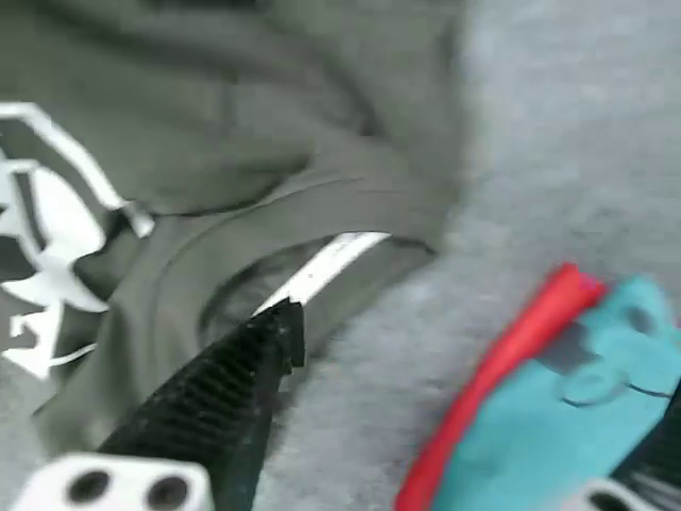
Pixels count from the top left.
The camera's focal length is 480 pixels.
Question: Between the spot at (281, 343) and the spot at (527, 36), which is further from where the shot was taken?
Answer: That's the spot at (527, 36).

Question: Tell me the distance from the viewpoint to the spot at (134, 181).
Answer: It's 6.8 inches away.

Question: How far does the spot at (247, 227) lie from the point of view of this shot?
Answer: It's roughly 7.2 inches from the lens.

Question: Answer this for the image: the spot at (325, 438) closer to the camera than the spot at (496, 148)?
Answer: no

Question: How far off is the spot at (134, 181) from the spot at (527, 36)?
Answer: Just about 5.8 inches.

